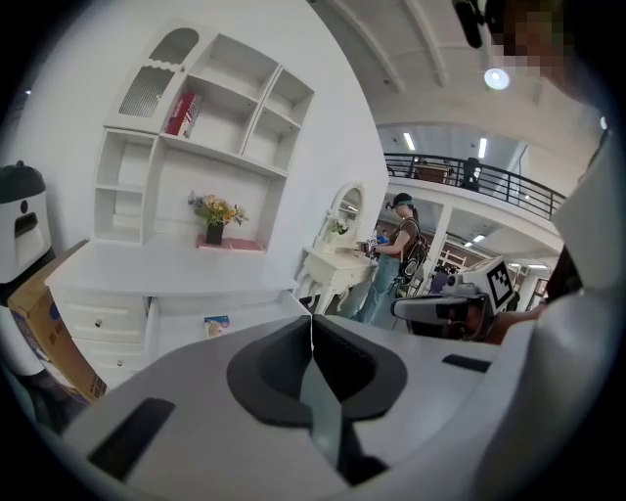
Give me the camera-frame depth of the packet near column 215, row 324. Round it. Approximately 0.42 m.
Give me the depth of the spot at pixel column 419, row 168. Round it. Approximately 3.40 m.
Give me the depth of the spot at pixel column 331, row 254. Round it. Approximately 1.45 m.
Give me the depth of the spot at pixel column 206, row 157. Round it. Approximately 0.69 m.
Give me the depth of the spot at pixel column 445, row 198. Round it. Approximately 2.72 m.
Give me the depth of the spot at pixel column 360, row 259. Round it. Approximately 1.64 m.
